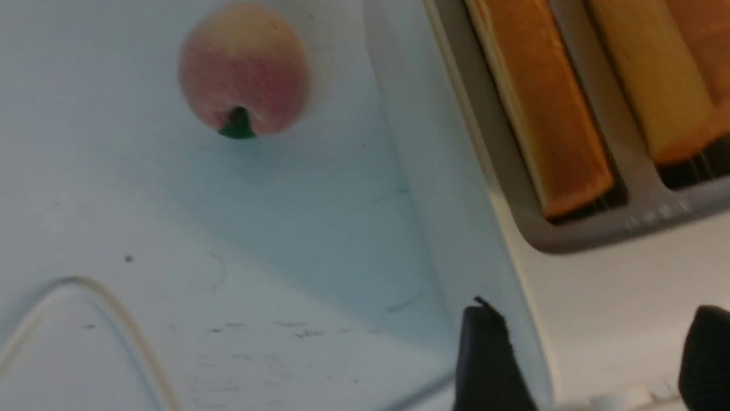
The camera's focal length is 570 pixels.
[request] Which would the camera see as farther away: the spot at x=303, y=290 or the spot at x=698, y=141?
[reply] spot at x=303, y=290
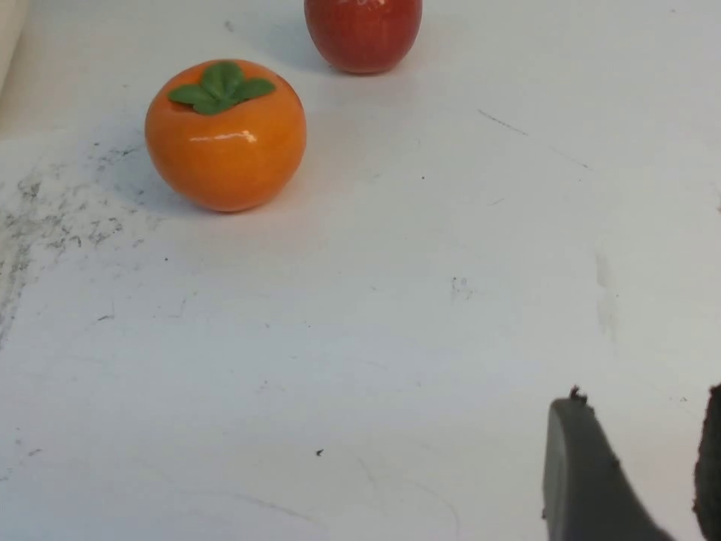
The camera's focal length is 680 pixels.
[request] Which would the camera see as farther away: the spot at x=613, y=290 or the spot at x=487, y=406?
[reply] spot at x=613, y=290
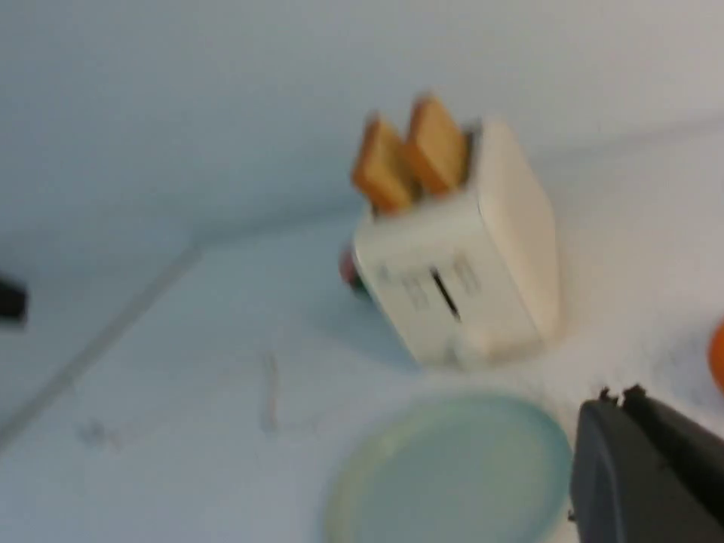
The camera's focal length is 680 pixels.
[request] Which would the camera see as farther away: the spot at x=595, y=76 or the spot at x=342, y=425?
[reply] spot at x=595, y=76
